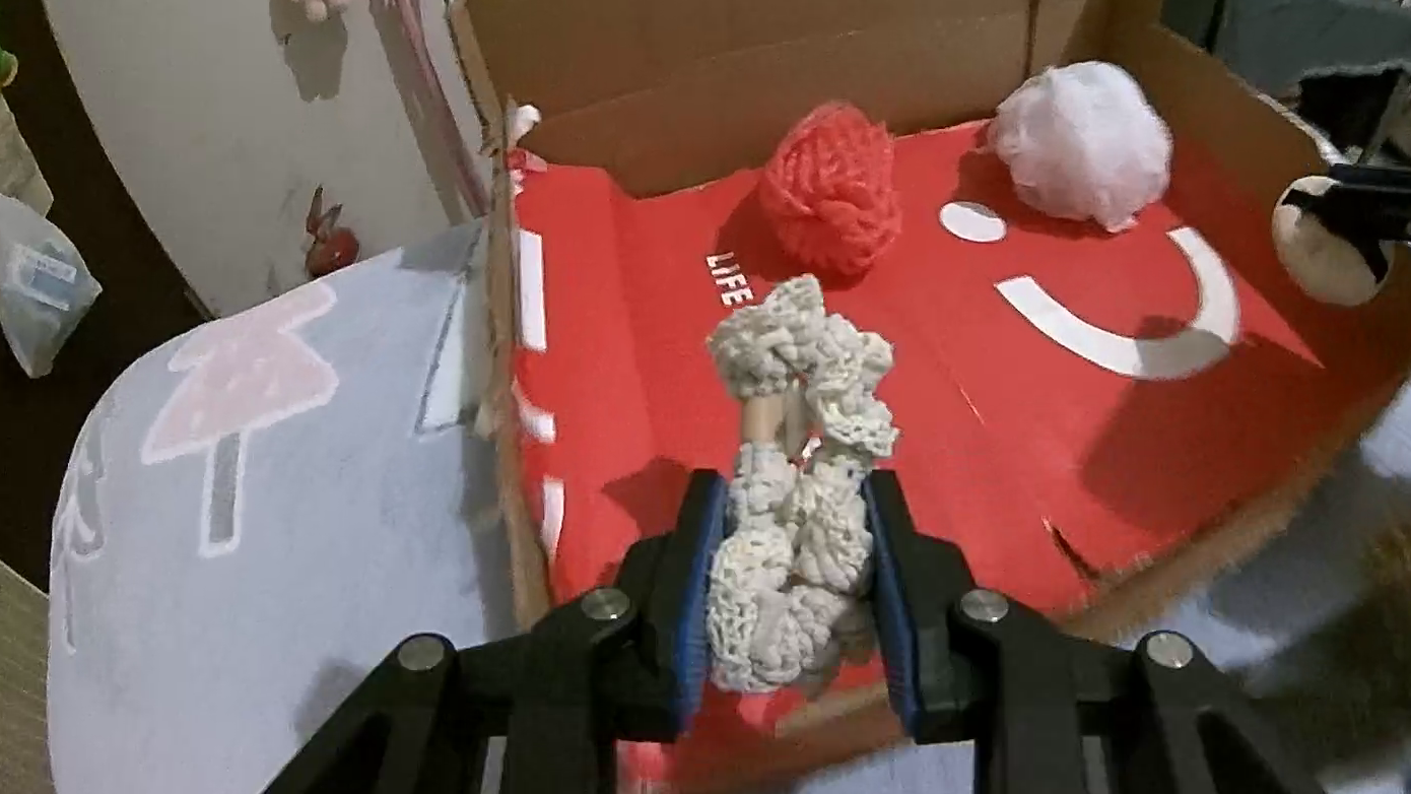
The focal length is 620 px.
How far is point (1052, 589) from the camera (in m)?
0.170
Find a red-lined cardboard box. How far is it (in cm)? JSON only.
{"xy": [1094, 438], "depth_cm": 20.7}
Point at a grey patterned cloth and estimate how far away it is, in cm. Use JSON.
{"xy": [264, 438], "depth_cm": 21.4}
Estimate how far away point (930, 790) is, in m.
0.139
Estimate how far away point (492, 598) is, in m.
0.179
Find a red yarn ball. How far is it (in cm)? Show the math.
Position in the image: (830, 199)
Edge pixels: (777, 144), (893, 244)
Apparent size = √((893 − 777)² + (244 − 144)²) = 153 px
Physical size ≈ 6.3 cm
Distance from the camera = focal length × physical size ÷ apparent size = 620 × 6.3 ÷ 153 = 25.5 cm
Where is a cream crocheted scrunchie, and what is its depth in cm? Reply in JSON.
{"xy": [791, 438], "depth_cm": 12.0}
